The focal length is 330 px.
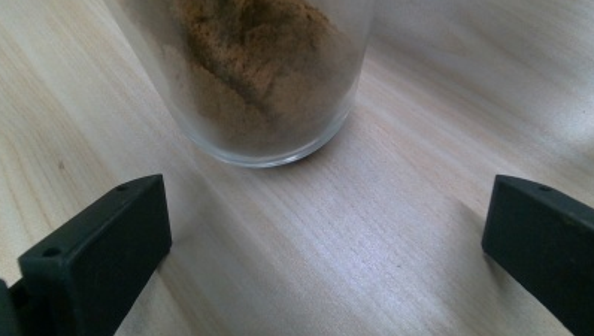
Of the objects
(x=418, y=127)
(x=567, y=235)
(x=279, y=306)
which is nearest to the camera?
(x=567, y=235)

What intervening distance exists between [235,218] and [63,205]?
69mm

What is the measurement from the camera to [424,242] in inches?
4.80

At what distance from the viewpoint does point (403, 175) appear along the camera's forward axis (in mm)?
135

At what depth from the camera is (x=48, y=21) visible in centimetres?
17.5

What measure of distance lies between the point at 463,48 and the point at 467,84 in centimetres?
2.5

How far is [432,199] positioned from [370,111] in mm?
48

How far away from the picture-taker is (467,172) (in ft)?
0.44

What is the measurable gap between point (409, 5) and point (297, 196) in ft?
0.44

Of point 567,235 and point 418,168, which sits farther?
point 418,168

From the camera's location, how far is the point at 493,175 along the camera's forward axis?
0.14 m

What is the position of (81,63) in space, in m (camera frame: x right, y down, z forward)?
(-0.109, -0.053, 0.162)

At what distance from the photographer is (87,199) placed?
0.13m

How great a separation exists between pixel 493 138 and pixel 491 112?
0.01 m

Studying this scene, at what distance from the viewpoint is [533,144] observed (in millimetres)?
142

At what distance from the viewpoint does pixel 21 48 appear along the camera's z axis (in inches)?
6.54

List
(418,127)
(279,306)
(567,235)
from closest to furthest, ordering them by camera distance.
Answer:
(567,235), (279,306), (418,127)

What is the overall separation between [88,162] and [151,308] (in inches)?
2.83

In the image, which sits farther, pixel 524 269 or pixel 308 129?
pixel 308 129

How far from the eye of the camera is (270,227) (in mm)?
124

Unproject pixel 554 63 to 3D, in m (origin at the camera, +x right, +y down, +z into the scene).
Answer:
(0.131, -0.053, 0.164)

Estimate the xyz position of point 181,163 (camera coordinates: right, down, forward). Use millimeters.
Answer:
(-49, -2, 136)
